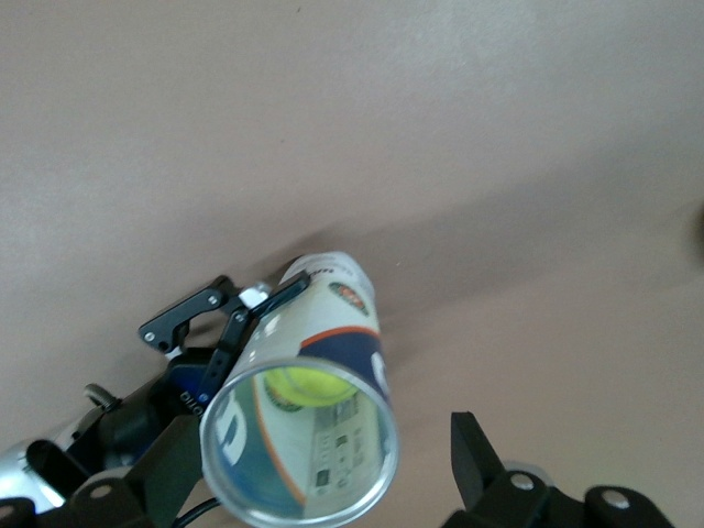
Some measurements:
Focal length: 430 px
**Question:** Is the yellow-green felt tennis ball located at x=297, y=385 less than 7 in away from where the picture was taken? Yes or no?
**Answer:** no

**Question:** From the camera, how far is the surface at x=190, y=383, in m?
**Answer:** 0.265 m

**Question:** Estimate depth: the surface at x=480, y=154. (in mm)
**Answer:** 335 mm

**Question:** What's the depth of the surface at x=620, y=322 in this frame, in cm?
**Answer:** 38.3 cm

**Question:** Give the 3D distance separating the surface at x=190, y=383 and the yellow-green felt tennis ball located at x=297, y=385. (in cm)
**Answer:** 7.4 cm

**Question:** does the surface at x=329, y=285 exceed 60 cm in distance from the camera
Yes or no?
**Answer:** no

